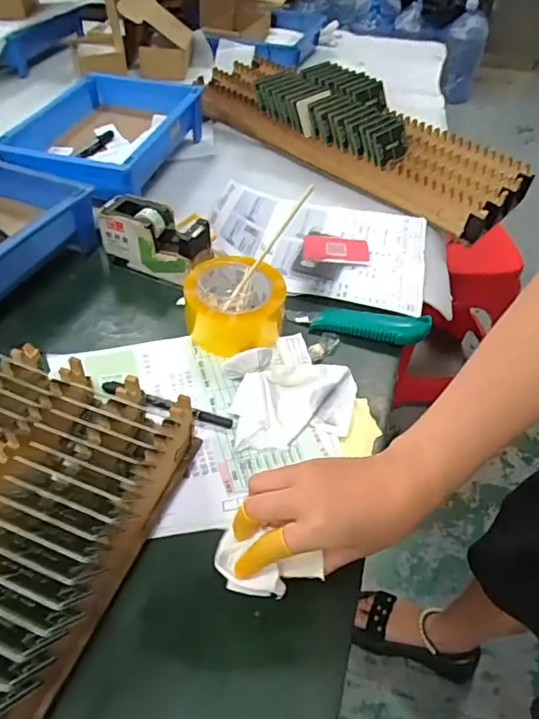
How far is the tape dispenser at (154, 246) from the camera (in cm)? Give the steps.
Endpoints: (95, 216), (212, 256)
Physical size ~ 15.3 cm
Size in the image = sqrt((212 - 95)**2 + (256 - 216)**2) = 124 px
Focal length ~ 520 px
Distance from the camera = focal length * physical size / size in the image = 520 * 15.3 / 124 = 64.2 cm
